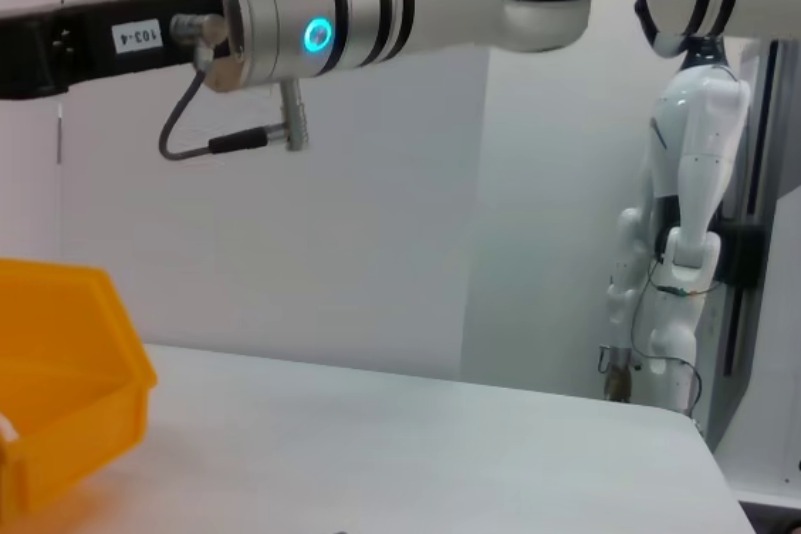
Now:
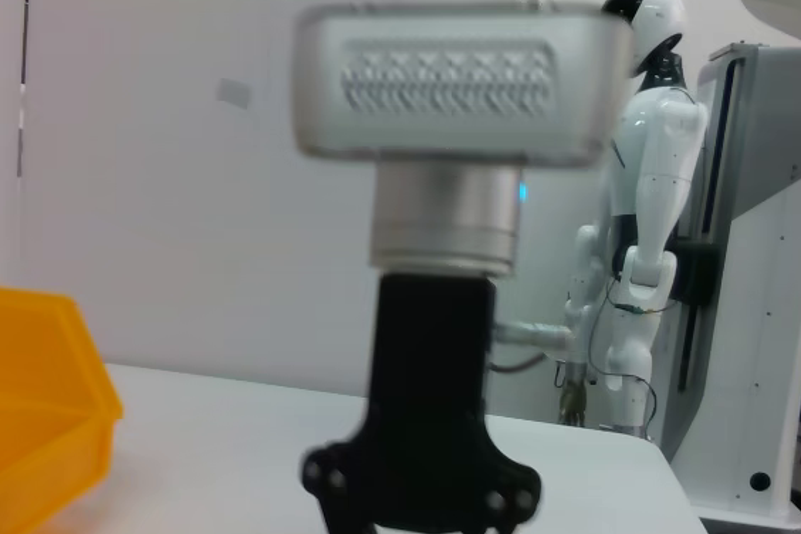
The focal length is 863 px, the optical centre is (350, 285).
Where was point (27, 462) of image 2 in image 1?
[63, 422]
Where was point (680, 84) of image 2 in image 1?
[722, 62]
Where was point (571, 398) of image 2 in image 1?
[616, 384]
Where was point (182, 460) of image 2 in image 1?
[216, 431]
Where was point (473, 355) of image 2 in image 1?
moved
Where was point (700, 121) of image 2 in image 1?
[743, 99]
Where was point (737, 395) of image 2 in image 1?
[785, 378]
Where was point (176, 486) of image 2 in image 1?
[210, 454]
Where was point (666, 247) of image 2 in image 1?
[710, 228]
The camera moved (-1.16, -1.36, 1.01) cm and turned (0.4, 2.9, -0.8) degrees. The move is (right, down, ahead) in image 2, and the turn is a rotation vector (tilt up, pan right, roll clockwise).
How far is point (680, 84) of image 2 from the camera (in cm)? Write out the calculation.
Match in image 1: (722, 62)
Lens distortion: small
Without the rotation = (722, 62) rotated by (-0.4, -2.9, 0.8) degrees = (674, 78)
Shift in x = 674 − 680 = -6 px, too small to triangulate
Estimated depth ≈ 193.6 cm
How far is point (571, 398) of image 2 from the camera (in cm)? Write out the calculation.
Match in image 1: (616, 384)
Lens distortion: small
Without the rotation = (616, 384) rotated by (-0.4, -2.9, 0.8) degrees = (568, 392)
Shift in y = 392 − 398 = -6 px, too small to triangulate
Estimated depth ≈ 241.2 cm
